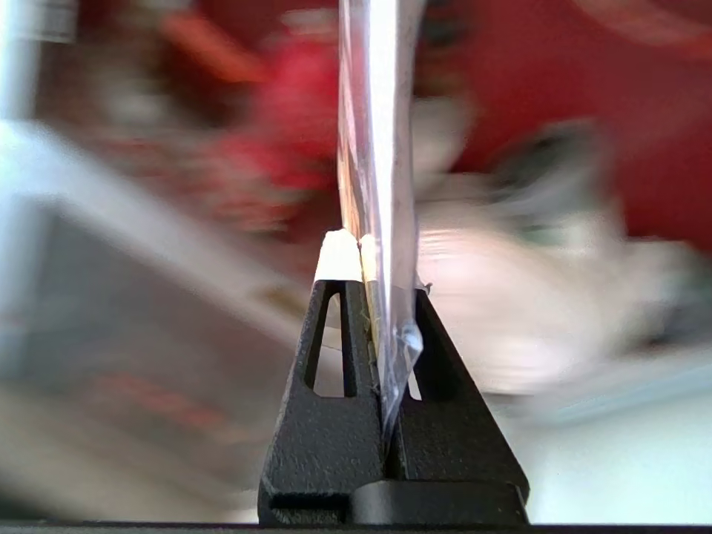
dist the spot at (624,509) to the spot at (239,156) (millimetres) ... 487
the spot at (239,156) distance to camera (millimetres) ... 452
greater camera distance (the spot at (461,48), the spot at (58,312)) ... spot at (58,312)
